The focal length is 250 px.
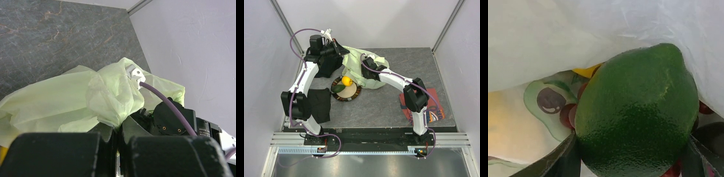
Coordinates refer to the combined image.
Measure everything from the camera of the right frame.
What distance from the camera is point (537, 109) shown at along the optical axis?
130mm

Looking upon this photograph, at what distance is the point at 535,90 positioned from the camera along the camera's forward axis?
13.2cm

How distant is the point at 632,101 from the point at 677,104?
1.6 cm

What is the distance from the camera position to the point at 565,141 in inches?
5.05

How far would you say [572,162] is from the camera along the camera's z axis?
11.1 centimetres

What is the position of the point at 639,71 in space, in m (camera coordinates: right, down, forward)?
(0.012, -0.006, 0.088)

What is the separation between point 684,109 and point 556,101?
0.223ft

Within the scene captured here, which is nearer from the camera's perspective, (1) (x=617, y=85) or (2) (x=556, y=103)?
(1) (x=617, y=85)

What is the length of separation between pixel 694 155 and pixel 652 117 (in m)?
0.036

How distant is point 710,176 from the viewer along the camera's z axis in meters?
0.082

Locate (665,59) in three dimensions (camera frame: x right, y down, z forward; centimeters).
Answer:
(2.1, -1.0, 8.9)

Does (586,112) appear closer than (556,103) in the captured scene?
Yes

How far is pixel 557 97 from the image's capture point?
0.132 meters

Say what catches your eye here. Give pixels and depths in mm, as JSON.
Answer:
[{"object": "green fruit", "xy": [637, 123], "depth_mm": 85}]

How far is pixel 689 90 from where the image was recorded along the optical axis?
0.295 ft

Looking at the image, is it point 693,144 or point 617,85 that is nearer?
point 617,85

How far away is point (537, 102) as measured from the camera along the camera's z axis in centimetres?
13.1

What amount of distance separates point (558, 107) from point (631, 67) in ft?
0.179
